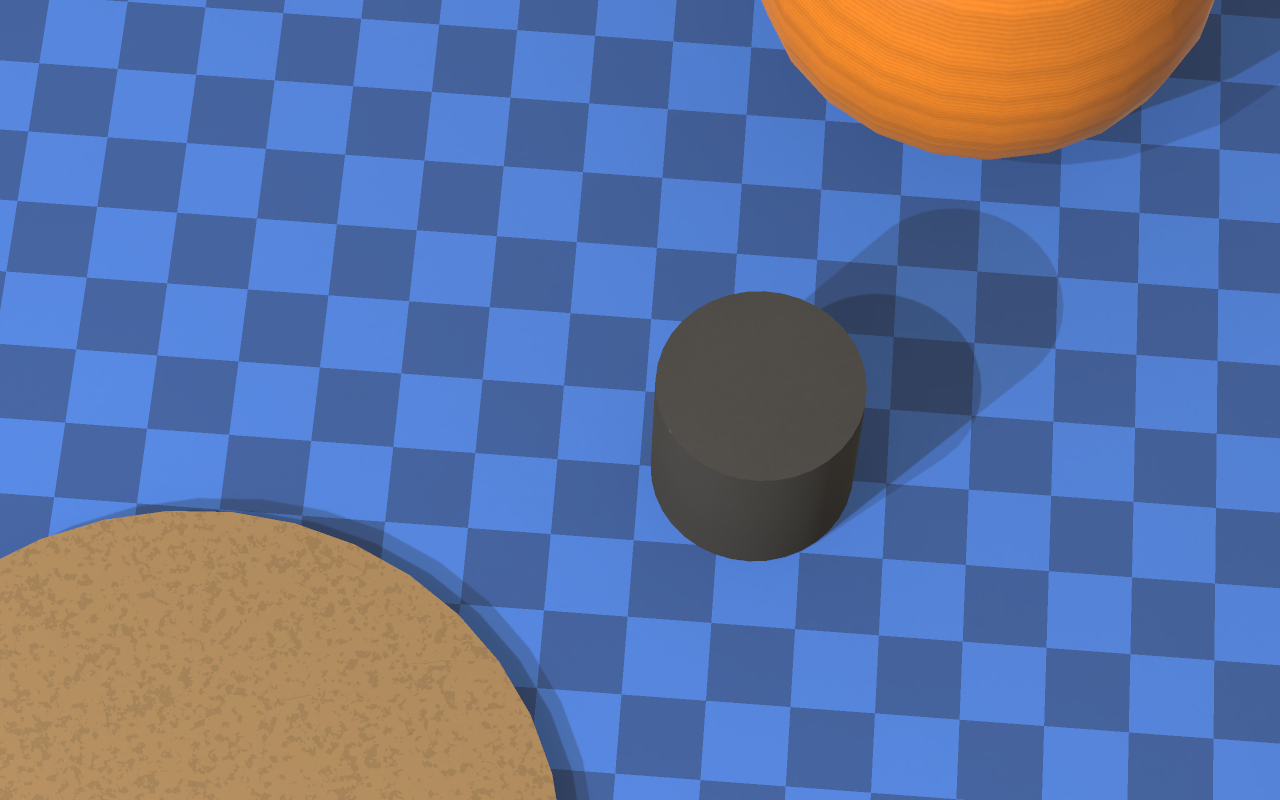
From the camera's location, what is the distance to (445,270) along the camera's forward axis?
57.0 cm

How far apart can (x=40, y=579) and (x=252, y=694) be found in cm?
3.3

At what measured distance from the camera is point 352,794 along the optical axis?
531 millimetres

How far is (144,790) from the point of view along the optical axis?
1.741 ft

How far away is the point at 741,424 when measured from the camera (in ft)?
1.743

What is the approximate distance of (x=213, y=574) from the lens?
54.4 centimetres

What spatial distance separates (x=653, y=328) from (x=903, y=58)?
0.181ft

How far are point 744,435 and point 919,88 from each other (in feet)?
0.173

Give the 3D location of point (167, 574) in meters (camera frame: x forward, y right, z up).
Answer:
(0.544, -0.063, -0.023)

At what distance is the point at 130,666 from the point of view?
0.538m

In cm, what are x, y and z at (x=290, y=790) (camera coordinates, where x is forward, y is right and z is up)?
(53.1, -4.5, -5.1)

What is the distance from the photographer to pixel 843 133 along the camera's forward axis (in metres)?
0.581

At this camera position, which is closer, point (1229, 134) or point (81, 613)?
point (81, 613)

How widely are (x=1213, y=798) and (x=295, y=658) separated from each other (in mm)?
122

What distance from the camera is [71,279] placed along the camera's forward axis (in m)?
0.568
